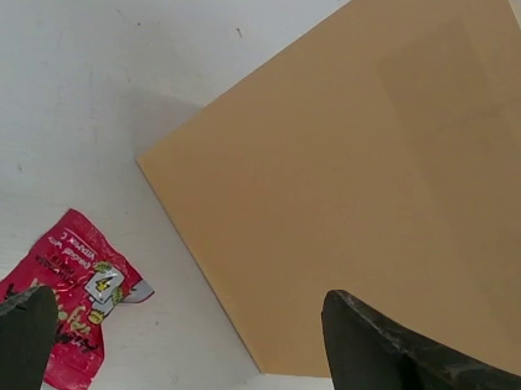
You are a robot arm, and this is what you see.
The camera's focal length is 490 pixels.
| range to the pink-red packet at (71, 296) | 331 millimetres |
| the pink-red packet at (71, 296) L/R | left |
